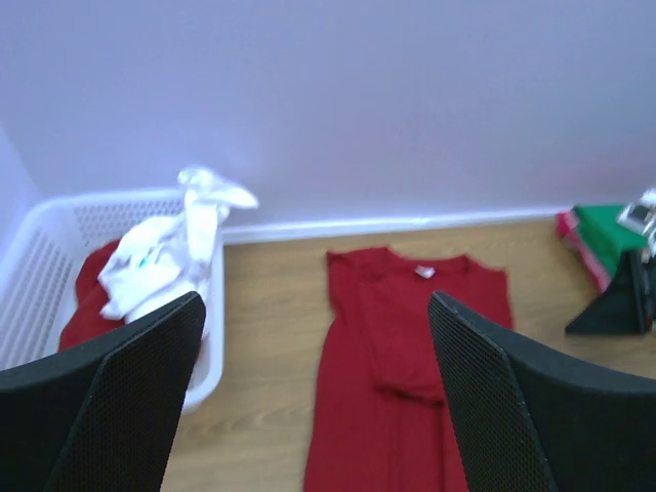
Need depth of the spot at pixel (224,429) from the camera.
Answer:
47.4 centimetres
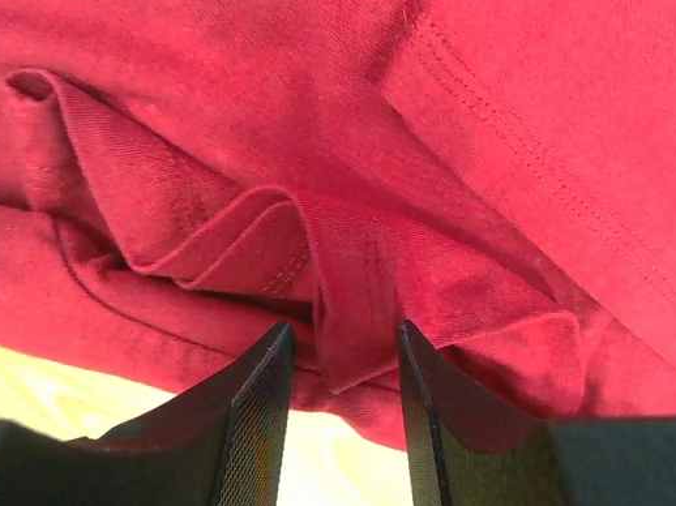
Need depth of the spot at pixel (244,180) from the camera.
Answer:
15.3 centimetres
